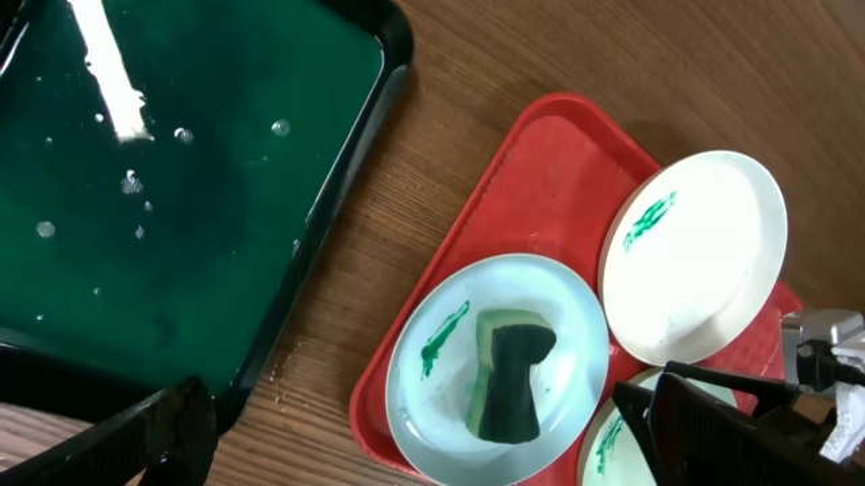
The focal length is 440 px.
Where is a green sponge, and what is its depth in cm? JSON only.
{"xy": [515, 331], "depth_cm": 30.5}
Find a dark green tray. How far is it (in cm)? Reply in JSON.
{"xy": [149, 296], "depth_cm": 25.5}
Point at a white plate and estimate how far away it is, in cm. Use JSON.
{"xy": [518, 281], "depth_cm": 33.3}
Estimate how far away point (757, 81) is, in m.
0.40
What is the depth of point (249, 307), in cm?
27.5
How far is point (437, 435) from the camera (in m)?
0.33
